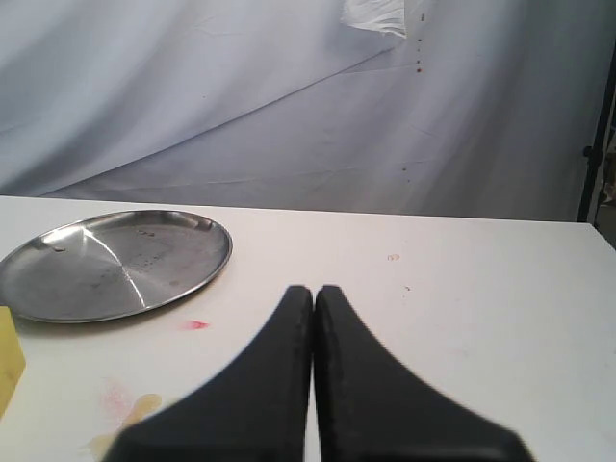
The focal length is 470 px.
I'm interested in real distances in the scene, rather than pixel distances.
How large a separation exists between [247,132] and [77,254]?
0.689 m

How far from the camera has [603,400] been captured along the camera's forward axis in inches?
15.05

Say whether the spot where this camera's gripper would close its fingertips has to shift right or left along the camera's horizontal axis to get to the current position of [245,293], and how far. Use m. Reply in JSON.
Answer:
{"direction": "left", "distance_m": 0.069}

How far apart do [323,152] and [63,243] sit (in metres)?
0.738

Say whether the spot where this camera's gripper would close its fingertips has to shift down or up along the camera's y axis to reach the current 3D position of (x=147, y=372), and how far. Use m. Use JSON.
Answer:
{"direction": "down", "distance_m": 0.105}

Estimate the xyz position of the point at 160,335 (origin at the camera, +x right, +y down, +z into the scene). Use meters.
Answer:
(-0.141, 0.119, 0.458)

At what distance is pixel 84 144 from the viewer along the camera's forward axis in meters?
1.248

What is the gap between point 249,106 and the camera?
1.195 meters

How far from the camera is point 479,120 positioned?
1185 millimetres

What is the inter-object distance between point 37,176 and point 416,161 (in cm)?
100.7

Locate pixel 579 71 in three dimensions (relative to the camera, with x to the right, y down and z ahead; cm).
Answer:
(63.9, -32.8, 112.1)

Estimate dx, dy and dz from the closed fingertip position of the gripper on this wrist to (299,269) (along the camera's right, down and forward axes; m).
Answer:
(-0.010, 0.036, 0.452)

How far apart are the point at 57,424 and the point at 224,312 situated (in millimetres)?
176

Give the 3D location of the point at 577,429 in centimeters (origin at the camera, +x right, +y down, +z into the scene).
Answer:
(20.2, 16.3, 35.7)

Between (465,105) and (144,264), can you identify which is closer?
(144,264)

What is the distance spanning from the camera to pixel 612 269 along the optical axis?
1.875 ft

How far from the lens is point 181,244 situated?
617mm

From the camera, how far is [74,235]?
63.6 cm

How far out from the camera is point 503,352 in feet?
1.430

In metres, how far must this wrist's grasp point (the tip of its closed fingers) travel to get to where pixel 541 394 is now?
0.350

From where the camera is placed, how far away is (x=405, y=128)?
120.2 centimetres

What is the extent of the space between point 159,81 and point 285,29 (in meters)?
0.336

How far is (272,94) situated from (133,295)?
0.778 metres

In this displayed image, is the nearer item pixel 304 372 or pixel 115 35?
pixel 304 372

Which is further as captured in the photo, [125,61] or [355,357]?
[125,61]

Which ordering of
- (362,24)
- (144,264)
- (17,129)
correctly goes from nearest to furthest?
(144,264), (362,24), (17,129)

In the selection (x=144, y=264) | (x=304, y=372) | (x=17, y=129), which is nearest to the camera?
(x=304, y=372)
